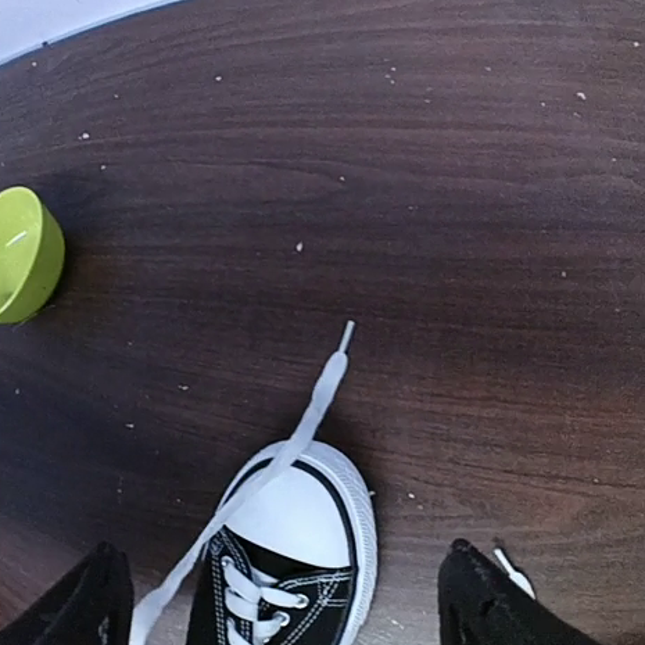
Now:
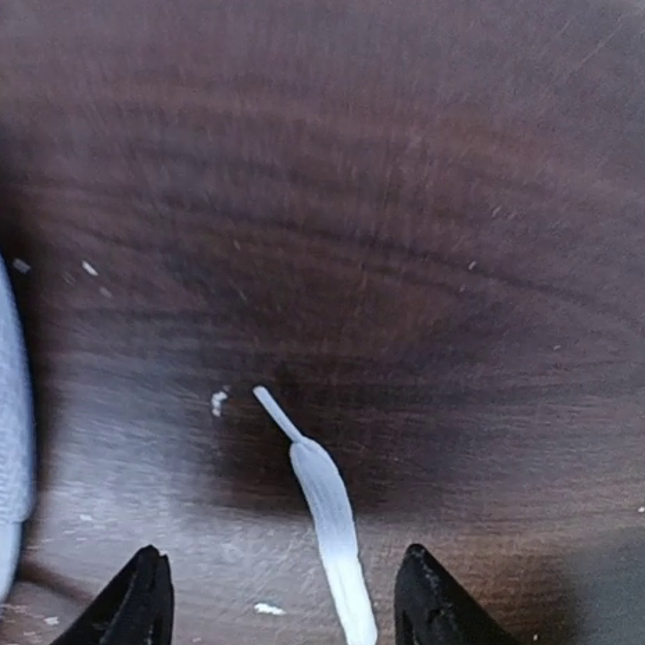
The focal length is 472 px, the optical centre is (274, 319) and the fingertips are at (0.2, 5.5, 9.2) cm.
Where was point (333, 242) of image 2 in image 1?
[530, 477]
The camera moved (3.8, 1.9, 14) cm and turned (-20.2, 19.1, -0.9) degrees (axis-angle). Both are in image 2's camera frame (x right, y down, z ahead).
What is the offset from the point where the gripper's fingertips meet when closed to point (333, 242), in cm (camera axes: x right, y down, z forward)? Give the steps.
In image 1: (530, 477)
Lens distortion: too large to triangulate
Depth by eye: about 11.8 cm
Right of the camera = (x - centre x) * depth / focal length = (333 - 274) * 11.8 / 472 = 1.5 cm
Down from the camera = (y - centre y) * depth / focal length = (242 - 319) * 11.8 / 472 = -1.9 cm
Offset = (right, down, depth) - fingertips = (1.5, -1.9, 11.8) - (0.2, 5.5, 9.2) = (1.3, -7.4, 2.6) cm
Between the fingers? no
